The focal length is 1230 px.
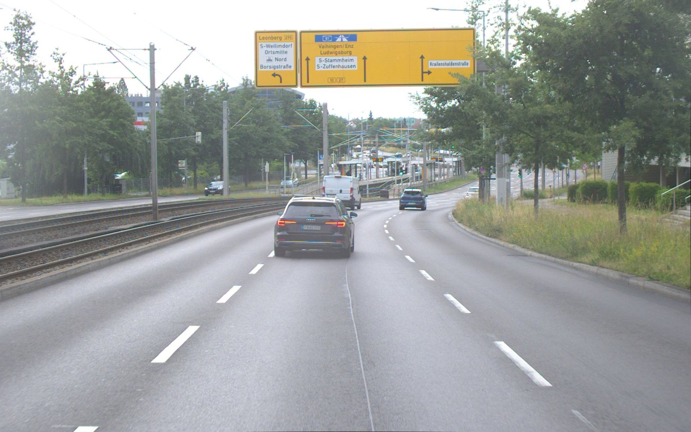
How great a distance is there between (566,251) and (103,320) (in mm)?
16707

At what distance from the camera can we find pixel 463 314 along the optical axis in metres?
15.5

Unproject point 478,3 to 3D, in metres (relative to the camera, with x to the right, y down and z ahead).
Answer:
(8.23, -12.54, 74.83)

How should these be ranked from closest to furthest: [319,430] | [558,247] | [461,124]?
[319,430], [558,247], [461,124]

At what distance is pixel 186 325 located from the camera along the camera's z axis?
1422cm

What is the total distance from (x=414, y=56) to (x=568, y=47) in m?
28.3

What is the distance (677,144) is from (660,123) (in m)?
0.67

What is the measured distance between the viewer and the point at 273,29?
56020 mm

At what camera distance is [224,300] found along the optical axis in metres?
17.4

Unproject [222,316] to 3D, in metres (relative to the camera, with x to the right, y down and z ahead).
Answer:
(-1.48, 1.27, 15.13)

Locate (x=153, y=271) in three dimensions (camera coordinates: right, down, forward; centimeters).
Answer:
(-349, 110, 2275)

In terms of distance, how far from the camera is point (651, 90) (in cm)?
2719

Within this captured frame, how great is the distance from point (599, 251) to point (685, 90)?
408cm

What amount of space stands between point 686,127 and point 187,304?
46.0 feet

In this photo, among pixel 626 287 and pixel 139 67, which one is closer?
pixel 626 287

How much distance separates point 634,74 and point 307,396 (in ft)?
62.0

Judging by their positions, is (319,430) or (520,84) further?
(520,84)

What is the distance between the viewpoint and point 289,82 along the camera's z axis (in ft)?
184

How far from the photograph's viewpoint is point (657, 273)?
20632mm

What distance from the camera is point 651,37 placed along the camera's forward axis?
2766 centimetres

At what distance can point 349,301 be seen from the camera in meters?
17.6

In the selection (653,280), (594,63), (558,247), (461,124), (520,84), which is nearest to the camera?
(653,280)

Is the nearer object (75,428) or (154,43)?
(75,428)
